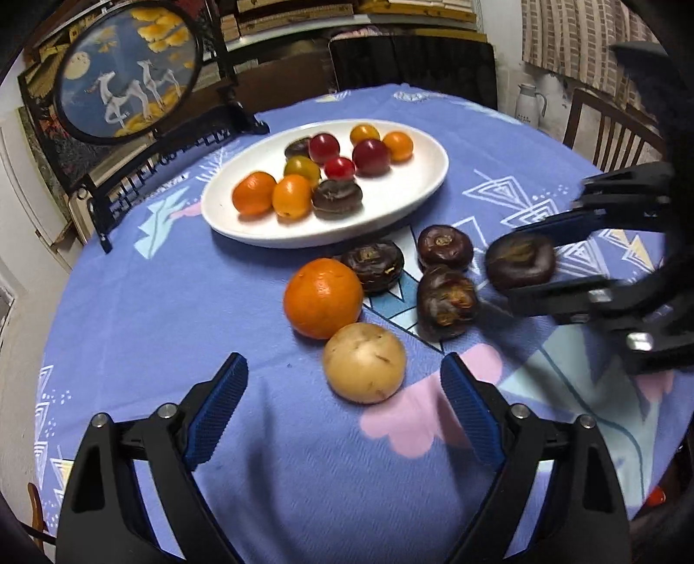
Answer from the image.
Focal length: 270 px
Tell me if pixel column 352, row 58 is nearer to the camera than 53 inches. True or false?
False.
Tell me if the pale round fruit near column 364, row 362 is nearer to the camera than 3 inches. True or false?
False.
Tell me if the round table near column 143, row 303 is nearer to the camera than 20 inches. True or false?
True.
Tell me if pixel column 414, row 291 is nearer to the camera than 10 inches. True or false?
True.
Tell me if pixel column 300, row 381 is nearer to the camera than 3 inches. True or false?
False.
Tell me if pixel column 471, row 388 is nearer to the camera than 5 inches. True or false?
True.
